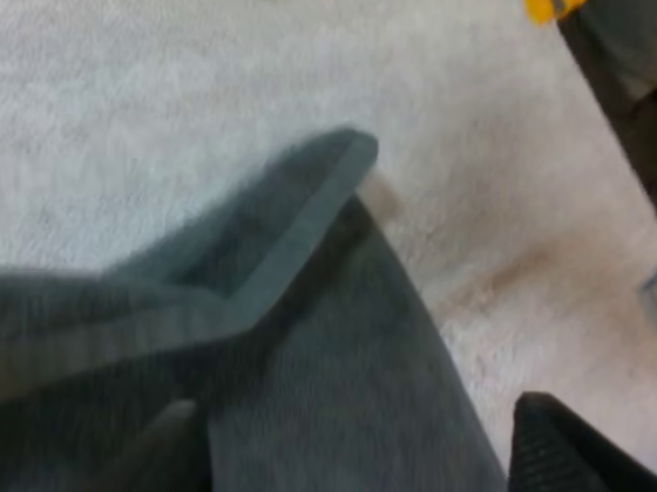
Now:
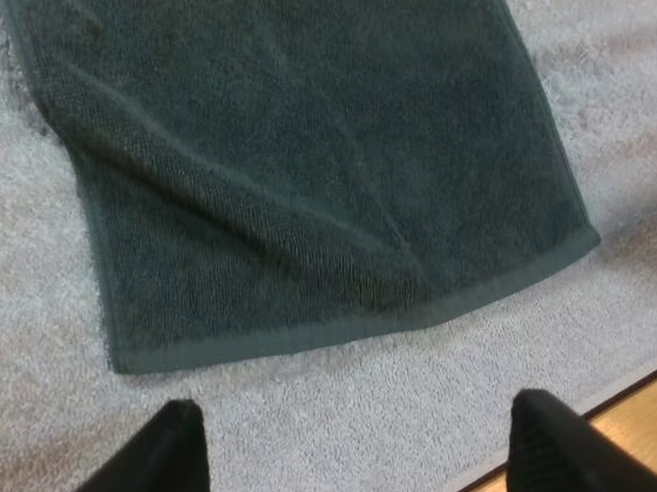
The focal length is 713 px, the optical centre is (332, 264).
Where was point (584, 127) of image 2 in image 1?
[483, 372]
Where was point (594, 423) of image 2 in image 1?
out of view
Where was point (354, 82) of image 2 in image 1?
[265, 388]
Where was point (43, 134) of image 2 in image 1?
out of view
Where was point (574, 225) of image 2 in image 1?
[492, 486]
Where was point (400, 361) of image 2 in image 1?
out of view
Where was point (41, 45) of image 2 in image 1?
out of view
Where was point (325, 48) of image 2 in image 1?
[229, 356]
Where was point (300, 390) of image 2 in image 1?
out of view
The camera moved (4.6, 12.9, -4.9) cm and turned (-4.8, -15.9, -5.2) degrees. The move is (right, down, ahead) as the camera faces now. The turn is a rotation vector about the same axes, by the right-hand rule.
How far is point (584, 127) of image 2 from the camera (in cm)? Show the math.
In image 1: (483, 372)
Lens distortion: small
Corrected for the turn = (483, 372) rotated by (4.8, 15.9, 5.2) degrees = (696, 343)
Shift in y = 343 − 127 = 216 px
Pixels from centre = 343 − 264 = 79 px
Depth = (focal length × move down − pixels from centre × move ahead) ÷ shift = (713 × 12.9 − 79 × (-4.9)) ÷ 216 = (9197.7 − (-387.1)) ÷ 216 = 9584.8 ÷ 216 = 44.4 cm
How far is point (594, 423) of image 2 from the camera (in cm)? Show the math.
In image 1: out of view, so can't triangulate
Depth by eye ≈ 40.6 cm
